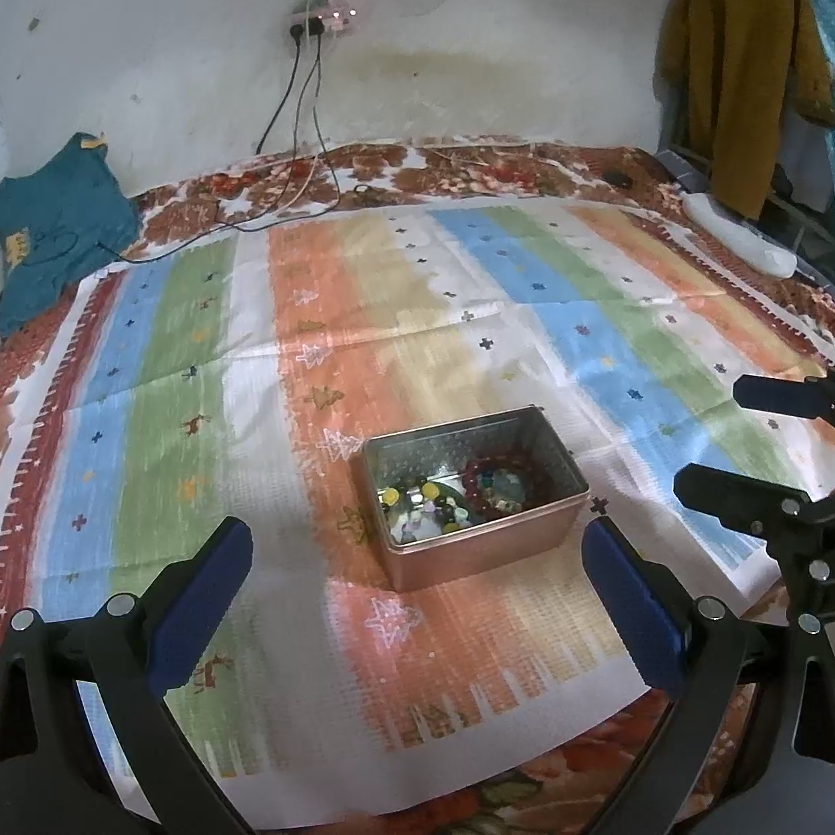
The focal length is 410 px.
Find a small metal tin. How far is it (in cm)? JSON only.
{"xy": [440, 451], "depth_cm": 31.8}
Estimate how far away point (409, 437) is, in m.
0.298
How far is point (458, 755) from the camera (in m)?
0.180
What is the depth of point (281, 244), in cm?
64.6
